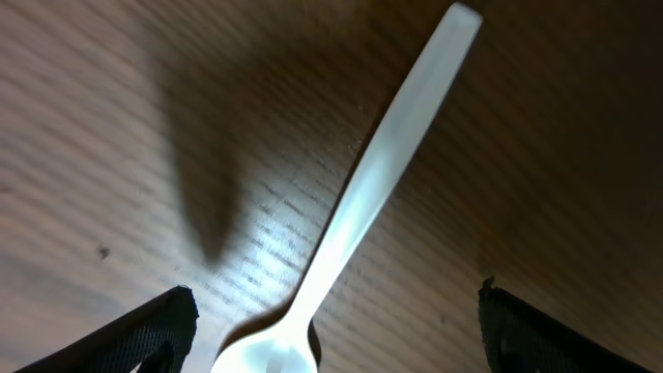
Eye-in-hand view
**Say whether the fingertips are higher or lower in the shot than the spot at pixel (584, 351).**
Higher.

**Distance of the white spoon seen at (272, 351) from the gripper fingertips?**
3.9 cm.

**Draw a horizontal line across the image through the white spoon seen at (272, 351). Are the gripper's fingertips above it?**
Yes.

